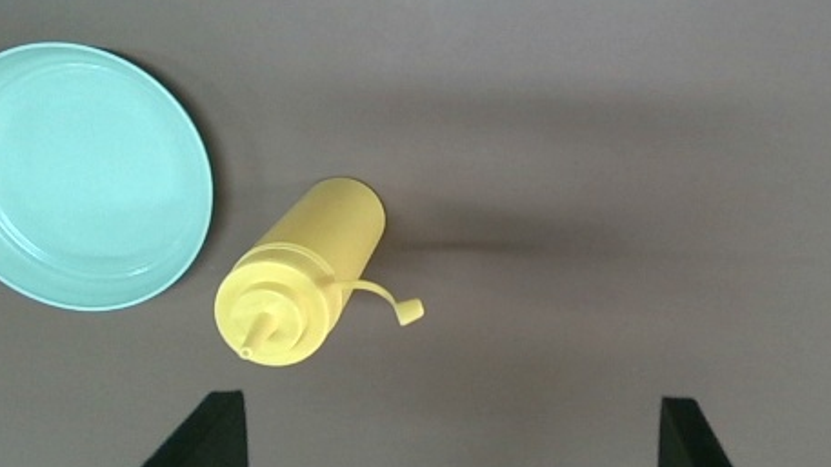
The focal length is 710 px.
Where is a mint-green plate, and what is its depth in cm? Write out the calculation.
Position in the image: (71, 169)
Edge pixels: (72, 44), (72, 308)
Span in pixels = 308 - 44 = 264 px
Actual span: about 19.9 cm
Distance = focal length * actual span / span in pixels = 710 * 19.9 / 264 = 53.5 cm
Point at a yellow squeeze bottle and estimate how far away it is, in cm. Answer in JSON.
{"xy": [280, 298], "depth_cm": 35.9}
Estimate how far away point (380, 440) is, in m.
0.58
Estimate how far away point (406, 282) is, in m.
0.54
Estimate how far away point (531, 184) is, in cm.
52.3
